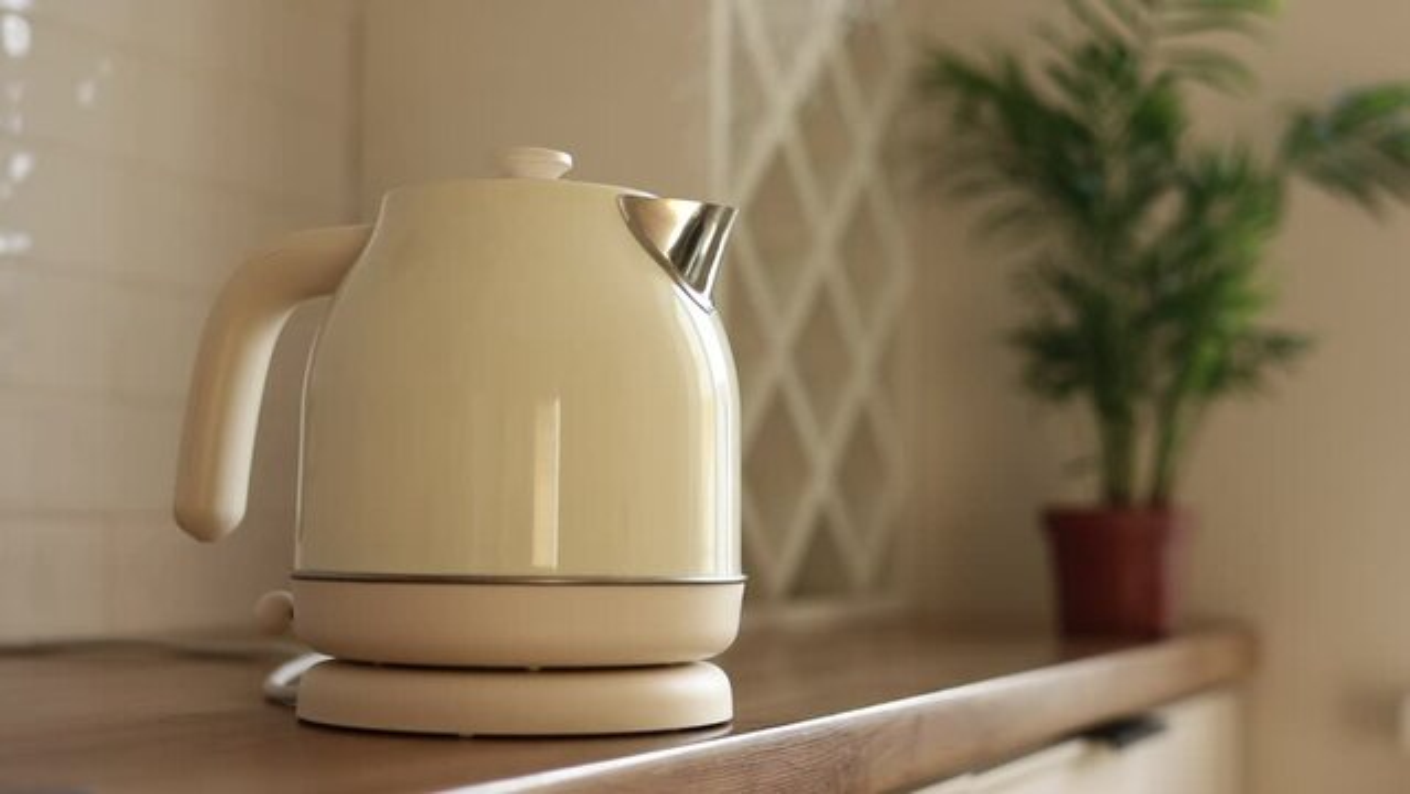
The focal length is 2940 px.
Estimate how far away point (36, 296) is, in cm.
153.4
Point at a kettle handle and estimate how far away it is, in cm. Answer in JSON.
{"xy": [248, 369], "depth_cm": 115.2}
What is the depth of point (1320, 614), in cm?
203.0
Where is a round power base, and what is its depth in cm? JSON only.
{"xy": [515, 700], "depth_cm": 109.2}
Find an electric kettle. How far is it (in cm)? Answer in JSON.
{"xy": [493, 457], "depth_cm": 108.4}
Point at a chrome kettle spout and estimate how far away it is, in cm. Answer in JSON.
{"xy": [682, 239], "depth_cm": 115.8}
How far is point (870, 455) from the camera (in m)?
2.147
